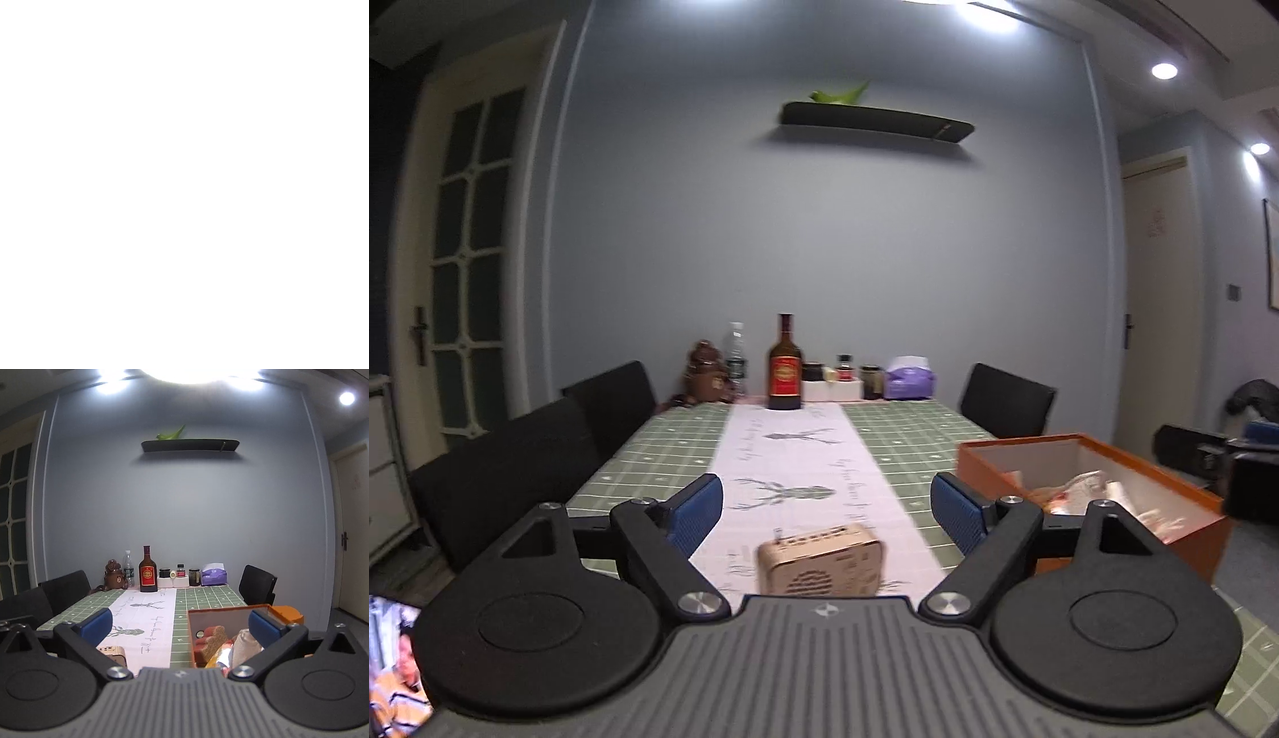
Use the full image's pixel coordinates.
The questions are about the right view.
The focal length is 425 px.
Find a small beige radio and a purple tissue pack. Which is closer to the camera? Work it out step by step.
Small beige radio: at (822, 559), depth: about 33.7 cm
Purple tissue pack: at (910, 380), depth: about 123.5 cm
Comparison: 33.7 < 123.5
Answer: small beige radio
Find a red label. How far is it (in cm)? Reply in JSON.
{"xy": [784, 370], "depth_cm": 110.4}
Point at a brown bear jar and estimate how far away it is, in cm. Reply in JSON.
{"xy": [708, 375], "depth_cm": 116.0}
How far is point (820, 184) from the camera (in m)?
1.201
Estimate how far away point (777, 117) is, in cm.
114.6
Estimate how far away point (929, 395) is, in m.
1.262
